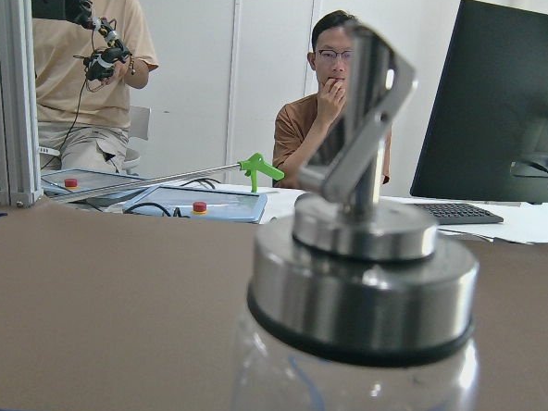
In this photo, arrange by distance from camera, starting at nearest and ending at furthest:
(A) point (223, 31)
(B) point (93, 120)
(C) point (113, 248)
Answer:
1. (C) point (113, 248)
2. (B) point (93, 120)
3. (A) point (223, 31)

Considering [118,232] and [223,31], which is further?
[223,31]

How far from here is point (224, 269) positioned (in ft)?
1.547

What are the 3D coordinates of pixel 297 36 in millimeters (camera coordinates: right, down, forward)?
(130, -933, 2368)

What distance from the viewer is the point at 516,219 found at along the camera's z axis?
1.181 meters

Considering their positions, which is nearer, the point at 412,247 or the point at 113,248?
the point at 412,247

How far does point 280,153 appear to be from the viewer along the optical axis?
5.250 feet

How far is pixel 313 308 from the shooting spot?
8.3 centimetres

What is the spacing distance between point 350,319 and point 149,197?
96.7 cm

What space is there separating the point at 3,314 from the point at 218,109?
2.200m

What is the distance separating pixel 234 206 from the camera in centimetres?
97.6

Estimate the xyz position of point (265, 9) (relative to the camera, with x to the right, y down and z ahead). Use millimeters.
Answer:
(-48, -1062, 2326)

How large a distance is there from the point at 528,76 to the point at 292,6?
6.148ft

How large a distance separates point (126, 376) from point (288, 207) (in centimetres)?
83.1

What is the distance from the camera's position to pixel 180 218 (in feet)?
2.059

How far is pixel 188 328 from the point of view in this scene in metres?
0.355

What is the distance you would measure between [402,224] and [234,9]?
2.484m

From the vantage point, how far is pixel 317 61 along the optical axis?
5.006 ft

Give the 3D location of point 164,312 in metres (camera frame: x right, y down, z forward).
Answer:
(-0.096, 0.094, 0.376)

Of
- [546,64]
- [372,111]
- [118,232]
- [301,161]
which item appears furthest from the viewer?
[301,161]

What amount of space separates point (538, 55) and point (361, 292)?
77.5 centimetres

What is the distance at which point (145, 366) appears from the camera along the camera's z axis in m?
0.305

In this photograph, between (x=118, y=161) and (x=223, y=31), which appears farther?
(x=223, y=31)
